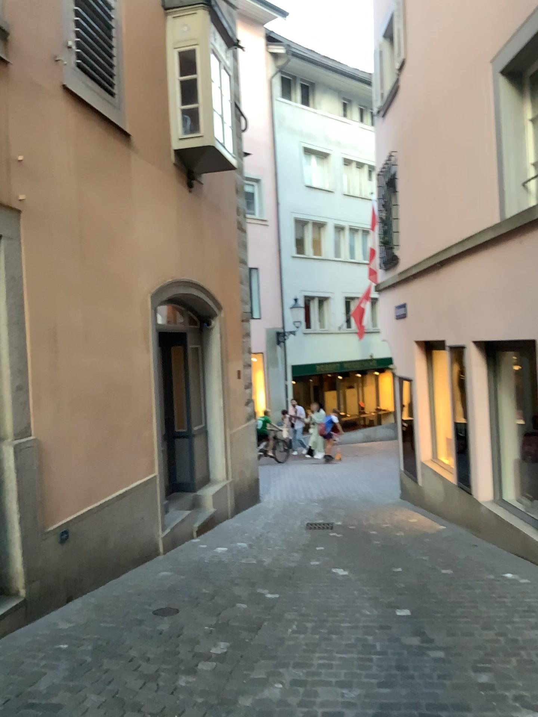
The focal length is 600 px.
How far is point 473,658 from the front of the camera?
3287 mm

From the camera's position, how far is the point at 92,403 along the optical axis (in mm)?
4980

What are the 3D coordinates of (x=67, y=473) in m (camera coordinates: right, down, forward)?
(-1.53, 0.93, 4.57)

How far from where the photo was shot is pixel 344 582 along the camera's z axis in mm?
4836

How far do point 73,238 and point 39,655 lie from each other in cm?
298

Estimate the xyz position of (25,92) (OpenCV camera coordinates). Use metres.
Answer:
(-1.70, -1.81, 4.22)

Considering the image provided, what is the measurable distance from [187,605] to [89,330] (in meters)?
2.29

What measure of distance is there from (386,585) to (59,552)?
2515mm

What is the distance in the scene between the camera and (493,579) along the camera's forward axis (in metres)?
4.82

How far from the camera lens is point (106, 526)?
497 cm

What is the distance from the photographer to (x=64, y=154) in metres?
4.73

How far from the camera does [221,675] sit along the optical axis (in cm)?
318

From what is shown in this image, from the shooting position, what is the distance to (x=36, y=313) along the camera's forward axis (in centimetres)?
428

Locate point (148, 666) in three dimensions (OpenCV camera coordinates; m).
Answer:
(-0.65, 1.73, 3.28)

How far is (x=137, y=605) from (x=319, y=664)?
5.27 ft

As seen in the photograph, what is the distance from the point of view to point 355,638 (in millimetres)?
3652
